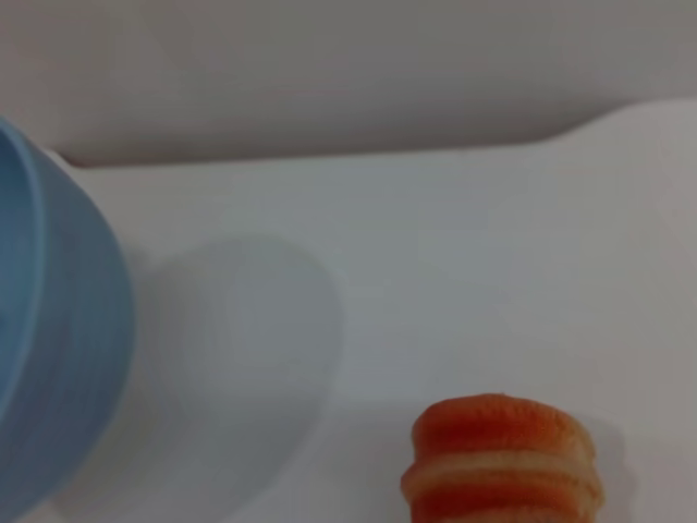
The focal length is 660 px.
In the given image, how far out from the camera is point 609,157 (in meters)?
0.314

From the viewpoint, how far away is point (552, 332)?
26.6 centimetres

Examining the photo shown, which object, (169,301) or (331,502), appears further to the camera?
(169,301)

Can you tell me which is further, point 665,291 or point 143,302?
point 143,302

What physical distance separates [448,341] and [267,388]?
85mm

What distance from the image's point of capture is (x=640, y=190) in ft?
0.973

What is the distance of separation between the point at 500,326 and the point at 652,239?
74mm

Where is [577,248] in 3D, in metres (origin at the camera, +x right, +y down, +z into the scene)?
(0.096, -0.006, 0.288)

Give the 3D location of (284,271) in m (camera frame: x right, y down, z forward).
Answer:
(-0.037, 0.005, 0.340)

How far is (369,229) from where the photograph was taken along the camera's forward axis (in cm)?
33.7

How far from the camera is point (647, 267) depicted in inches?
10.68

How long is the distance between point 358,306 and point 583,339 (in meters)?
0.101

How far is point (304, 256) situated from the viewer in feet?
1.124

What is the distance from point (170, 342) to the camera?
33.6cm

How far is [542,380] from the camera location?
255mm

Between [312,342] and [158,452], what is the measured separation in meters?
0.084

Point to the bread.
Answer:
(503,458)
